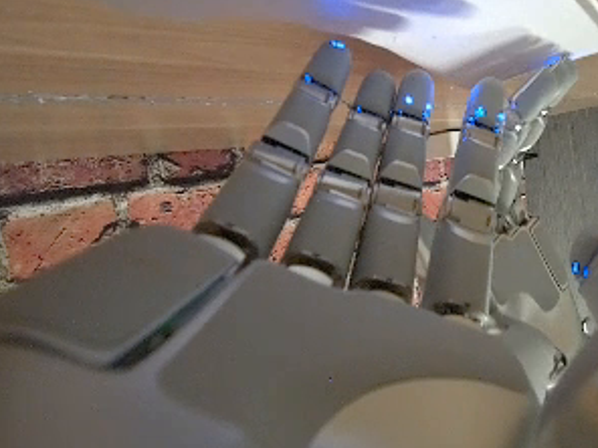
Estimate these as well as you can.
Of point (33,109) and point (302,327), which has the smaller depth? -> Point (302,327)
I want to know how far point (364,114) is from the camera. -> 13.7 centimeters
distance camera point (394,210) -> 12.1 centimeters
Checking: how far is point (198,368) from my camera right now? -> 6.7 centimeters
